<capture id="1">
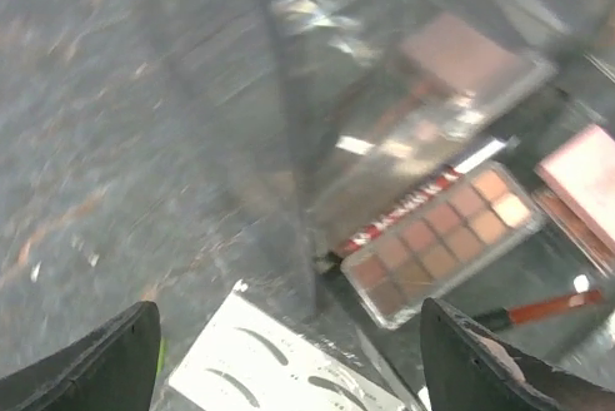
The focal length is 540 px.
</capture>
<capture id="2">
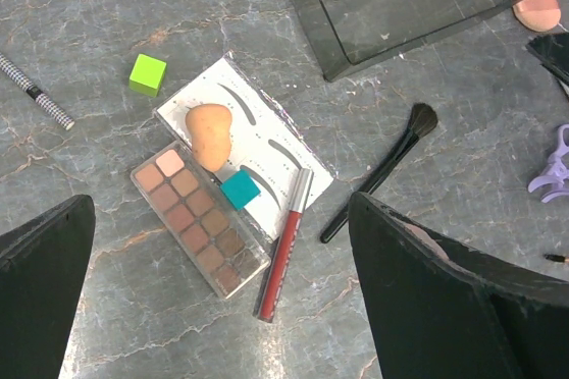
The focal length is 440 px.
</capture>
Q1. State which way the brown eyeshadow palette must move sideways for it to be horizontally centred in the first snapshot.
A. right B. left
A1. B

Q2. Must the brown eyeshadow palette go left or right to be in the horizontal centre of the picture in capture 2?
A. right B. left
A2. A

